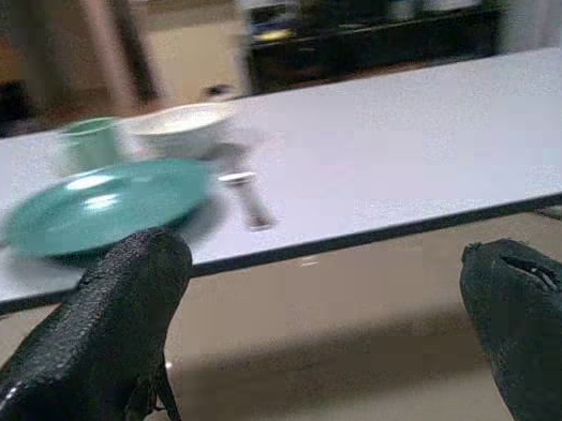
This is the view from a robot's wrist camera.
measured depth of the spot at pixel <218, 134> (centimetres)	64.5
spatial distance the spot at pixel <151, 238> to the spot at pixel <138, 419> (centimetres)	3.4
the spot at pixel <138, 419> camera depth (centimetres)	7.2
